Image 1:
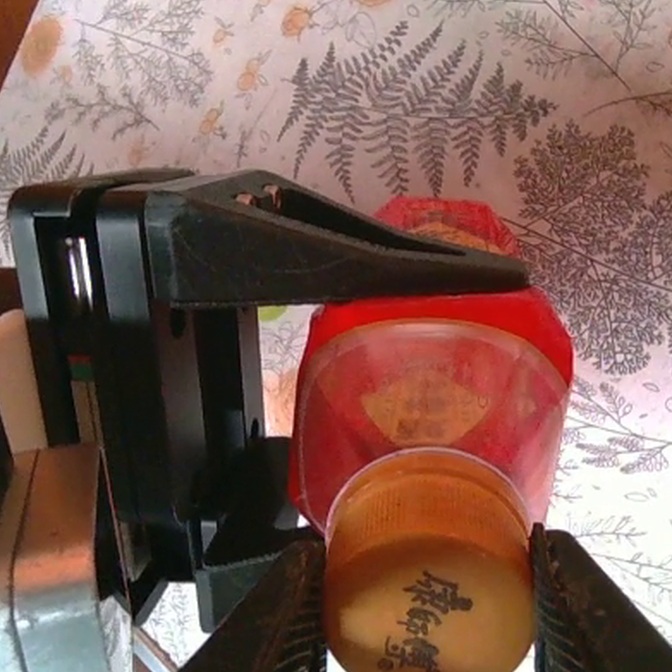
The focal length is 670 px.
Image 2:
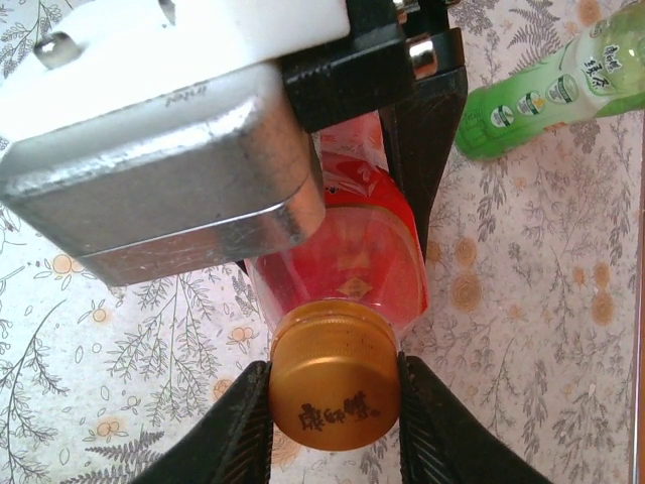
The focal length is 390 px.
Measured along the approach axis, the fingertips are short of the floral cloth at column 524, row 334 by 25.5cm.
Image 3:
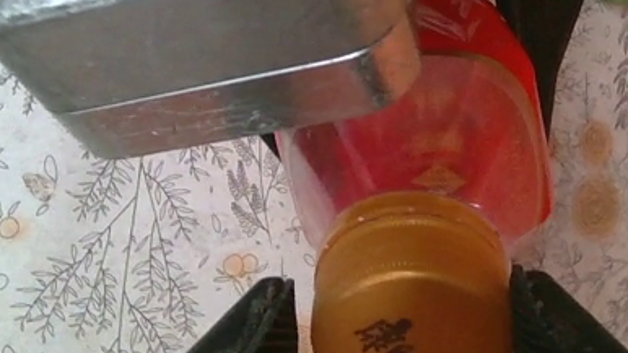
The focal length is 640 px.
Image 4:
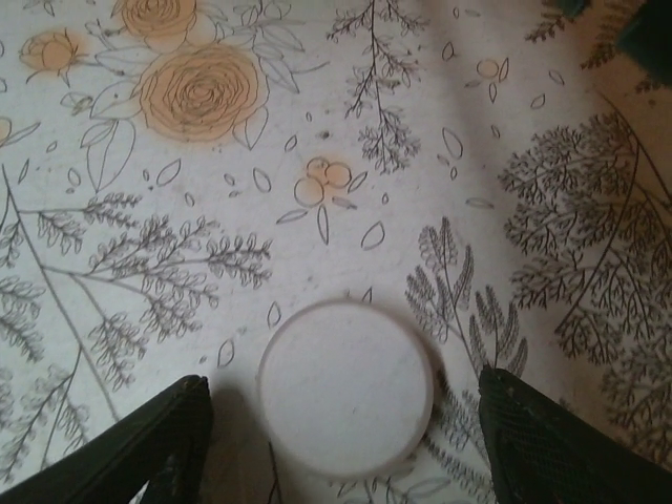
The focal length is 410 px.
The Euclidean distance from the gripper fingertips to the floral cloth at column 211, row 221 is 5.9cm.
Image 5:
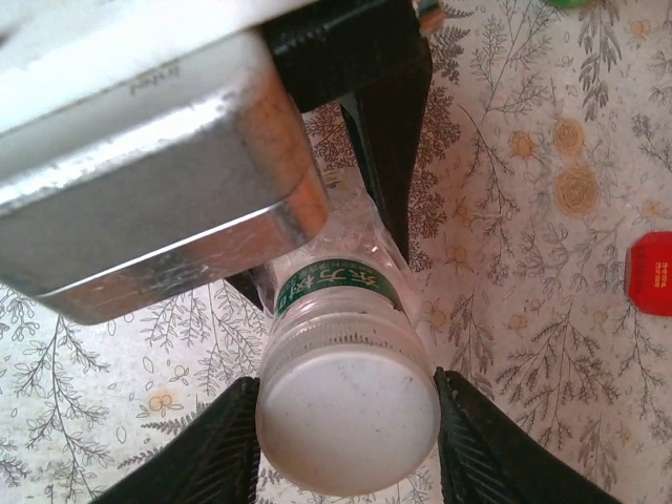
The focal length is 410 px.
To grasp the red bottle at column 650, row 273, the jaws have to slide right.
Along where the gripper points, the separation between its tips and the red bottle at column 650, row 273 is 17.9cm.
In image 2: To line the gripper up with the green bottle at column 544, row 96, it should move 16.1cm right and 4.1cm up.
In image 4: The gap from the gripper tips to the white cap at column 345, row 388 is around 0.2cm.
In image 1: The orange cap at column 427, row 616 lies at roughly 8.6cm from the camera.
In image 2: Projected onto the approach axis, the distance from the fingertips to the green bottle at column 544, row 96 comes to 23.7cm.
